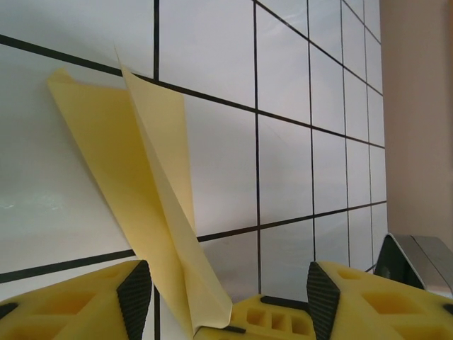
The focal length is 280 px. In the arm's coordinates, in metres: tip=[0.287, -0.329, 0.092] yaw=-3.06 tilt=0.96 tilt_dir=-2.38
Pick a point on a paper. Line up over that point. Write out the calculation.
Paper: pixel (129, 134)
Spot straight below the gripper: (115, 244)
Error right in the picture: about 0.006 m
Error up in the picture: about 0.060 m
Picture right, in the arm's axes = (cos(yaw), sin(yaw)) = (cos(-3.06), sin(-3.06)) = (-0.997, -0.082)
Picture up, in the arm's axes = (-sin(yaw), cos(yaw)) = (0.082, -0.997)
Move = error right * picture right + error up * picture up = 0.006 * (-0.997, -0.082) + 0.060 * (0.082, -0.997) = (-0.001, -0.060) m
Goal = tip + move = (0.287, -0.329) + (-0.001, -0.060) = (0.286, -0.389) m
Distance to move = sqrt((-0.001)^2 + (-0.060)^2) = 0.060 m
Lined up to begin with (within 0.02 m)? 0.060 >= 0.02, so no
